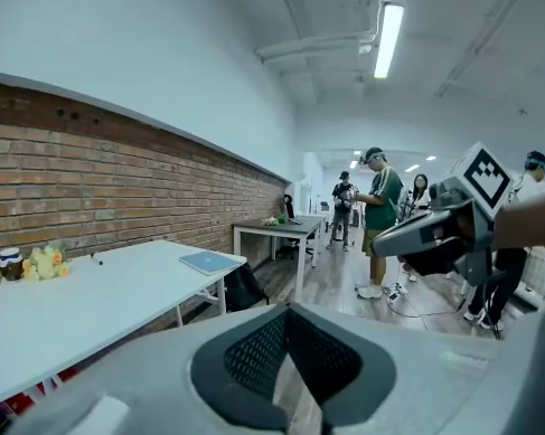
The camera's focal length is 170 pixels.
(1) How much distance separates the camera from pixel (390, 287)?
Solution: 1.8 m
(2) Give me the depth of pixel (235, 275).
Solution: 1.6 m
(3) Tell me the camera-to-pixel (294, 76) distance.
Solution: 2.3 m
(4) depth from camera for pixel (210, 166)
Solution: 1.4 m
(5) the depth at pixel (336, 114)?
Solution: 2.9 m
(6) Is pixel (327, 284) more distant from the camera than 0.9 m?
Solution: yes
